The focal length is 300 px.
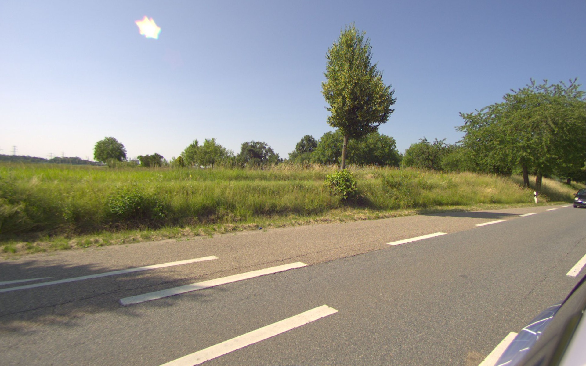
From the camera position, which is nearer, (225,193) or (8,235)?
(8,235)

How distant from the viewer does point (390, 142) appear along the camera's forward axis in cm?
7714

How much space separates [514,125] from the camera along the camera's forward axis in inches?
1176

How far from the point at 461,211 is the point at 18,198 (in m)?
18.5

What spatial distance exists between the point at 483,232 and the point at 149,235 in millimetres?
9932

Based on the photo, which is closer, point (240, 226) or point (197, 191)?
point (240, 226)

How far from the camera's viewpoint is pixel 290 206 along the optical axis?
1276cm

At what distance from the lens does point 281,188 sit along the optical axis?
13.8 m

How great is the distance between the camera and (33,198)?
326 inches

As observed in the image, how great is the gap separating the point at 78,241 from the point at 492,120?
127 feet

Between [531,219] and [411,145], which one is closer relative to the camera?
[531,219]

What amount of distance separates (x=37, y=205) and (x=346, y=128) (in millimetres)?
12242

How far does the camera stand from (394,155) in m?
80.0

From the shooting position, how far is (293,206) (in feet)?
41.9

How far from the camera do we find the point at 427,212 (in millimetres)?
15273

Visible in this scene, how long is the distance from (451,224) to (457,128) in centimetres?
2863

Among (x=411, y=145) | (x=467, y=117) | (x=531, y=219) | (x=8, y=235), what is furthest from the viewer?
(x=411, y=145)

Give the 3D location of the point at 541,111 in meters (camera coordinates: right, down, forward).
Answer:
(22.34, -5.79, 26.81)

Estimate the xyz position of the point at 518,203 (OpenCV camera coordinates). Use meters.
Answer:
(17.72, 1.78, 23.45)

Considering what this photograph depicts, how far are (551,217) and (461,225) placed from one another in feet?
23.3

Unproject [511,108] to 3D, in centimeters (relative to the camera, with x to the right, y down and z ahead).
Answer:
(2328, -719, 3177)

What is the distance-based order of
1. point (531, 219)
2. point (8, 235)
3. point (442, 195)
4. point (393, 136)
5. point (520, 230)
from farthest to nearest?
point (393, 136), point (442, 195), point (531, 219), point (520, 230), point (8, 235)

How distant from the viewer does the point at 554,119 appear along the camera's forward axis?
1087 inches
